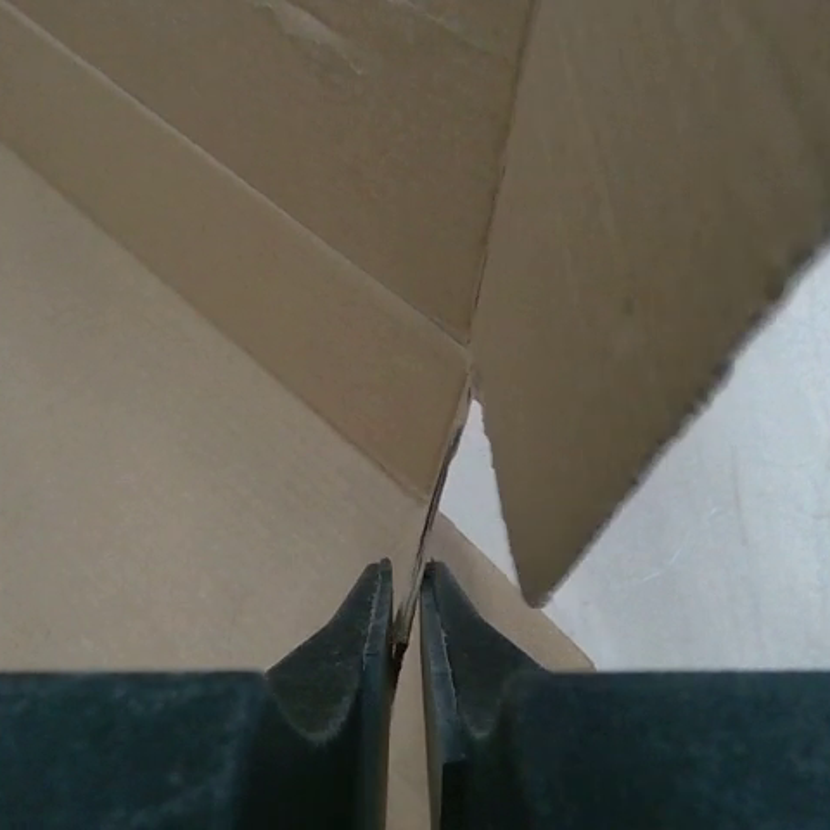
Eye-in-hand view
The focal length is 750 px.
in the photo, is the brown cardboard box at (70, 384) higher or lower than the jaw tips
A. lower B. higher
B
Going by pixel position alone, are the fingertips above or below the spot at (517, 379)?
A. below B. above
A
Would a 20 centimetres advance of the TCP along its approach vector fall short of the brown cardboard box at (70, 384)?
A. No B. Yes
A
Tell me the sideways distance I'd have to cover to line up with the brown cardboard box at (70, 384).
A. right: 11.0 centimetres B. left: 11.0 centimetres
B
